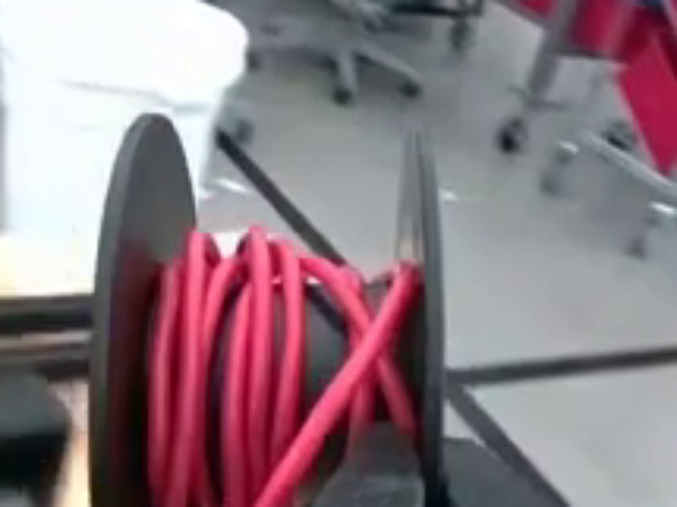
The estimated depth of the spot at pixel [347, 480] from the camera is 3.5 in.
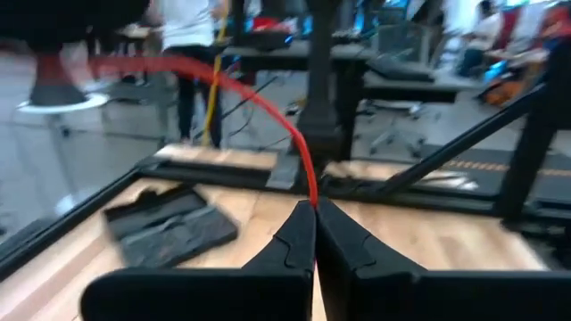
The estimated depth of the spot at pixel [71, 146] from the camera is 101.8 in.
